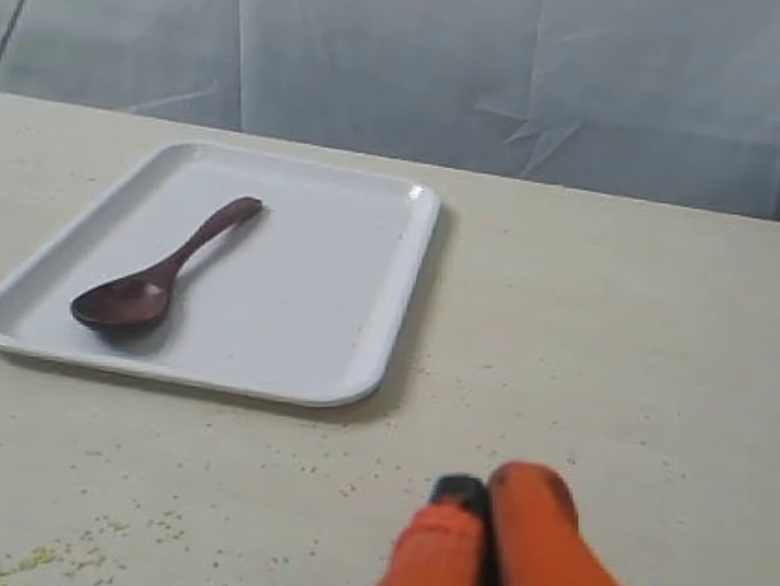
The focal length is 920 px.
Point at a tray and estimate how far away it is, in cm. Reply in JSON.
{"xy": [325, 303], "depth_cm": 50.1}
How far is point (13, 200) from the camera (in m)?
0.548
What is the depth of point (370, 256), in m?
0.552
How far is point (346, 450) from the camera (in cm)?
40.4
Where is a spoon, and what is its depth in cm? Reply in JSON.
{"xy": [159, 269], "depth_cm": 48.5}
